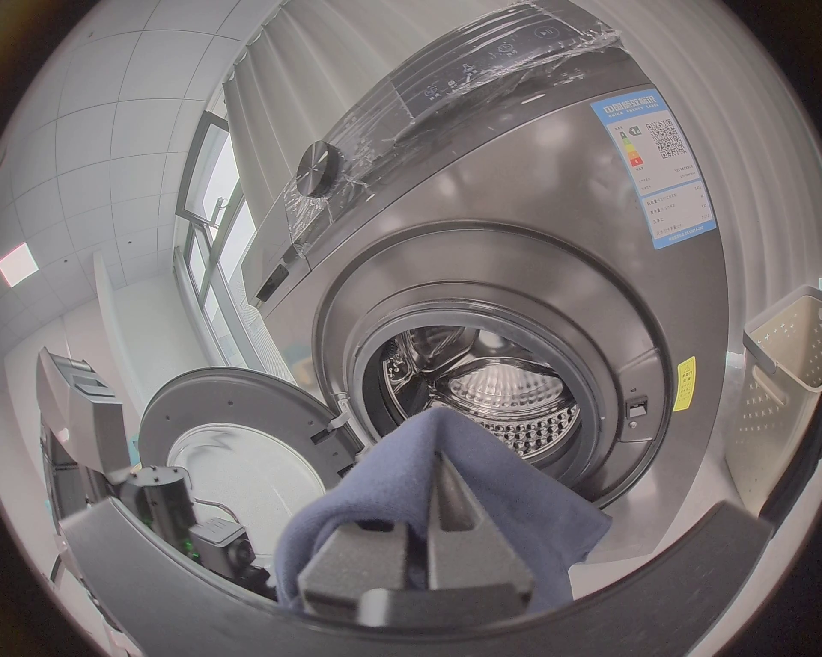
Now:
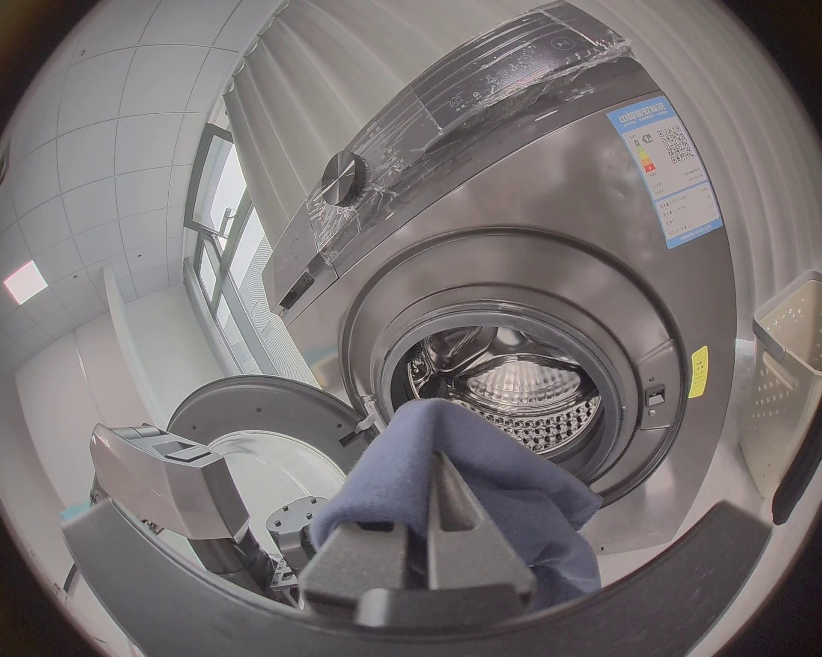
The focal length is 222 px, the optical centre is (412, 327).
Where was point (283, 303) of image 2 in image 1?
[259, 295]
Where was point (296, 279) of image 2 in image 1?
[271, 270]
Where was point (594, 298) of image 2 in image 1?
[573, 300]
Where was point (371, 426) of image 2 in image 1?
[344, 424]
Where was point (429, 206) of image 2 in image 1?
[400, 198]
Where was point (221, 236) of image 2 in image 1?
[212, 226]
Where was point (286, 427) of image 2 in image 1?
[257, 422]
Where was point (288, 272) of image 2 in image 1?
[265, 264]
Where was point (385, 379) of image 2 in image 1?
[356, 376]
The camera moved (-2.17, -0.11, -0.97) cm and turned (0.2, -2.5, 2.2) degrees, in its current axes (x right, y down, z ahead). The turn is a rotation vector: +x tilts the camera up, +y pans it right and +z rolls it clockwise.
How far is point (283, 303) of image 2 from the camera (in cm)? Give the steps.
Match in image 1: (259, 295)
Lens distortion: too large to triangulate
Estimated depth ~ 35.2 cm
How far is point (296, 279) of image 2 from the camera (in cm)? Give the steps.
Match in image 1: (271, 270)
Lens distortion: too large to triangulate
Estimated depth ~ 29.9 cm
